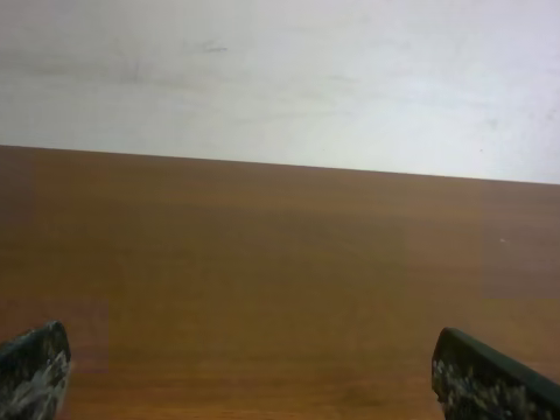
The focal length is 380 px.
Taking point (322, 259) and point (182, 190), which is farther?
point (182, 190)

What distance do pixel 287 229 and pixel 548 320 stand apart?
0.921ft

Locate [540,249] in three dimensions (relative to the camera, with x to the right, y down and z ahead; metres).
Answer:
(0.331, 0.050, 0.497)

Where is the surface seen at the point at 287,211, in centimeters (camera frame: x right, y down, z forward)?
(0.9, 0.2, 50.6)

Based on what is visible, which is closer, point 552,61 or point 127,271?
point 127,271

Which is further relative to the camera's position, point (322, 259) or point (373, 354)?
point (322, 259)

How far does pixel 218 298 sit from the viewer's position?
1.151 ft

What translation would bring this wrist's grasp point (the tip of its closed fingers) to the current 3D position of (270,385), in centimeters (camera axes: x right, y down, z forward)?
(-0.1, 9.6, 18.4)

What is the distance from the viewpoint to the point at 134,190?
506mm

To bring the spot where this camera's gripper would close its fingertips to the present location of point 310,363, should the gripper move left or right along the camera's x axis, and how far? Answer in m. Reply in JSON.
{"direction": "right", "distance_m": 0.030}

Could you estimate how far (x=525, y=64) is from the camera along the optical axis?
590mm

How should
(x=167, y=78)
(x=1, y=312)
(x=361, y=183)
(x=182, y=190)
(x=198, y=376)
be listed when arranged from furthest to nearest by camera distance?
(x=361, y=183) > (x=167, y=78) > (x=182, y=190) > (x=1, y=312) > (x=198, y=376)

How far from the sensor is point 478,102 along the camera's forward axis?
0.613 meters

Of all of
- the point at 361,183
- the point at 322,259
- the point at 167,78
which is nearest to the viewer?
the point at 322,259

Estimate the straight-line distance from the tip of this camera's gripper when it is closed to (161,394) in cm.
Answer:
20.7

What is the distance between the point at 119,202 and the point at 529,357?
465mm

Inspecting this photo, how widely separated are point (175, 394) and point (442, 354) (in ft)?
0.735

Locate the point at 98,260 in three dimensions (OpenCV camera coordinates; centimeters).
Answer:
(-18.5, 5.2, 37.4)

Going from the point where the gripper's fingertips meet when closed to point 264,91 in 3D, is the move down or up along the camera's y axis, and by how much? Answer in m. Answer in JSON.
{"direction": "up", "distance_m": 0.216}

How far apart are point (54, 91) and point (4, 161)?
5.08 inches

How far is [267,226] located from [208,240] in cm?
7.9

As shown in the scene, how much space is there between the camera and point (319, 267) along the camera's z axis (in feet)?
1.339

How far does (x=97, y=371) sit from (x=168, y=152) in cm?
41.2

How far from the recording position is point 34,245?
0.383 metres

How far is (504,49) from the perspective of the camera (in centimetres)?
57.7

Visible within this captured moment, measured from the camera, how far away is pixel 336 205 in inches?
21.04

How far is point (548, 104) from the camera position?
2.046 ft
